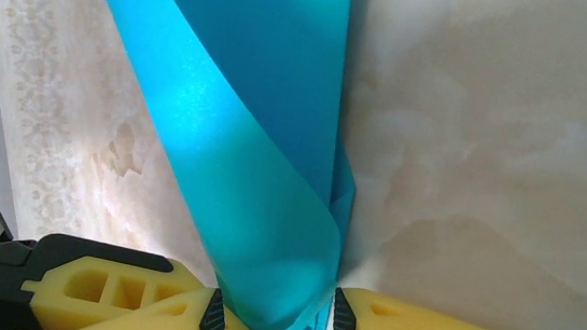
- Which way should you move, and how far in each direction, so you point directly at the teal paper sheet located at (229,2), in millimetres?
= left: 12, then up: 59
- Along the line the hand is pointing, how far ahead of the fingertips does the teal paper sheet lie, in millimetres?
= 43
